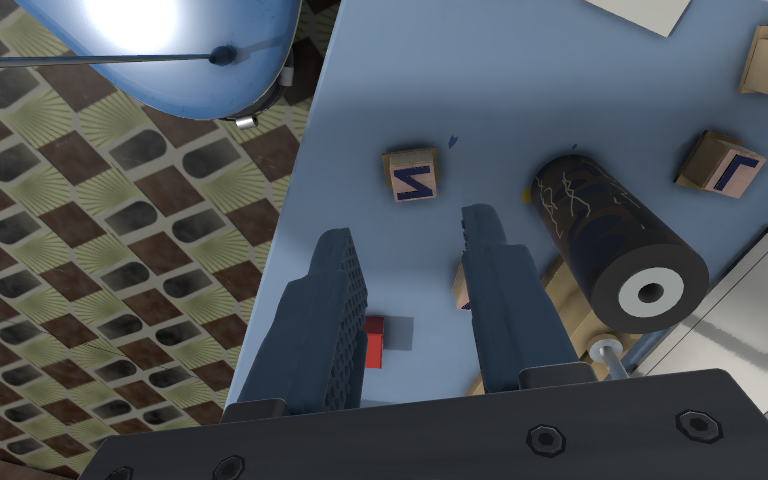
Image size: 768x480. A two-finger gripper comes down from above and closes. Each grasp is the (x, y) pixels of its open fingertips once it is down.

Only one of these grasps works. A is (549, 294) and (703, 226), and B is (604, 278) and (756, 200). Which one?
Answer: A

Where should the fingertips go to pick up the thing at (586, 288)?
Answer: [[551, 291], [688, 204]]

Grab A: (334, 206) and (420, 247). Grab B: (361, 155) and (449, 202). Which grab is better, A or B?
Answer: B

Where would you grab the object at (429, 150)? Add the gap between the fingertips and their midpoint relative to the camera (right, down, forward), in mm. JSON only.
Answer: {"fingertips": [[406, 130], [415, 205]], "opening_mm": 43, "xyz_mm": [15, -38, 242]}

